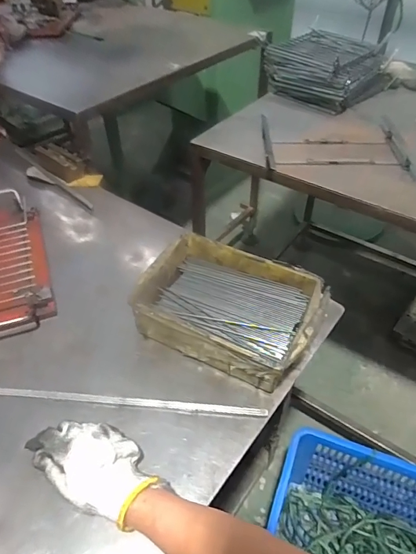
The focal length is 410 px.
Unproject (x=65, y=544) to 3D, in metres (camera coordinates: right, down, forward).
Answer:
(-0.152, 0.285, 0.441)

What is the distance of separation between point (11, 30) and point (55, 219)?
689mm

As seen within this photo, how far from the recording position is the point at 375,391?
52.70 inches

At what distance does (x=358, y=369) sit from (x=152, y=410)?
3.429ft

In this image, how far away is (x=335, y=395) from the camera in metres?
1.30

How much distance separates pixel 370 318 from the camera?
1598 mm

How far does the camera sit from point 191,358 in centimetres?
60.4

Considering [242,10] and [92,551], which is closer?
[92,551]

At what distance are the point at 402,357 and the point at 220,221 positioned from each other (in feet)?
3.21

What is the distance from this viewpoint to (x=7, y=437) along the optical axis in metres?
0.51

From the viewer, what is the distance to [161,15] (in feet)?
4.90

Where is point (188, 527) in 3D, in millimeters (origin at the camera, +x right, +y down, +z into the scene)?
(-18, 231, 381)

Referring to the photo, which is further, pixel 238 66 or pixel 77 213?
pixel 238 66

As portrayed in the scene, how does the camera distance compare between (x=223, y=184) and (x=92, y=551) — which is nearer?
(x=92, y=551)

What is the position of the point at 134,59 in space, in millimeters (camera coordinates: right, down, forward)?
(-235, -701, 1331)

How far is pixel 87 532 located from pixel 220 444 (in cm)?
17.6

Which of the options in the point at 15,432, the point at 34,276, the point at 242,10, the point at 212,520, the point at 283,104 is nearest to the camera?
the point at 212,520

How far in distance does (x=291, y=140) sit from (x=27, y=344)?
63.0 centimetres

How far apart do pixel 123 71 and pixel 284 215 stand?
3.081ft

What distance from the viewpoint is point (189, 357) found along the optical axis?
60.4 centimetres

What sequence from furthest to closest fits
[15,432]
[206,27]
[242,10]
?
[242,10] → [206,27] → [15,432]

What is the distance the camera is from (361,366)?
1.41 meters

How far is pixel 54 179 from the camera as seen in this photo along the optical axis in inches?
36.96
